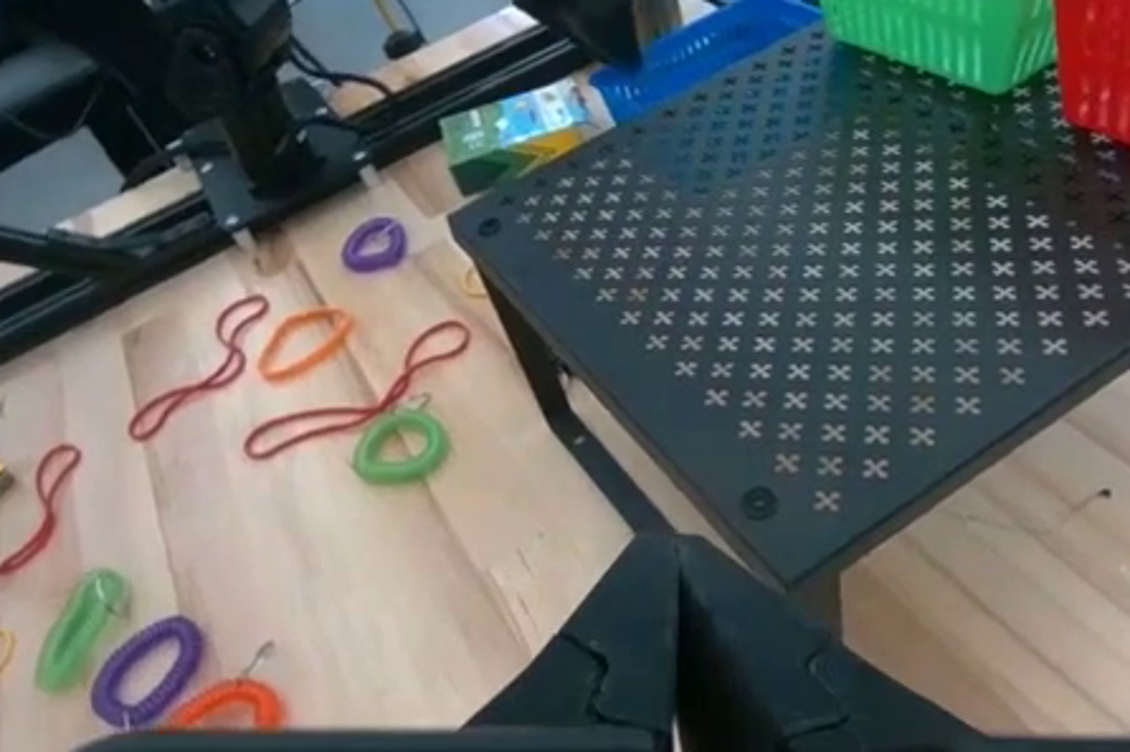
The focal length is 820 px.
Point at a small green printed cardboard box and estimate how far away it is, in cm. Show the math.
Position in the image: (505, 137)
Edges: (450, 159), (587, 115)
Apparent span = √((587 − 450)² + (159 − 115)²) = 144 px
Actual span ≈ 10.4 cm
Depth = focal length × actual span ÷ apparent span = 820 × 10.4 ÷ 144 = 59.2 cm
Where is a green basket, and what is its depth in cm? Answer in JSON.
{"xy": [956, 18], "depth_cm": 28.9}
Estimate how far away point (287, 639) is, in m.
0.384
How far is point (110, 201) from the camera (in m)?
0.738
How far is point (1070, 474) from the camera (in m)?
0.349
